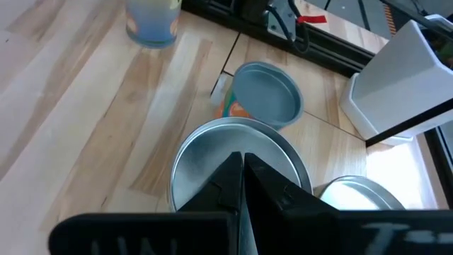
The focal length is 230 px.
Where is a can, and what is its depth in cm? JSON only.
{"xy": [151, 14], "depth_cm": 26.5}
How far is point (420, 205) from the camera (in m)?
0.318
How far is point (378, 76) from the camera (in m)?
0.310
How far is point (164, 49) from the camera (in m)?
0.309
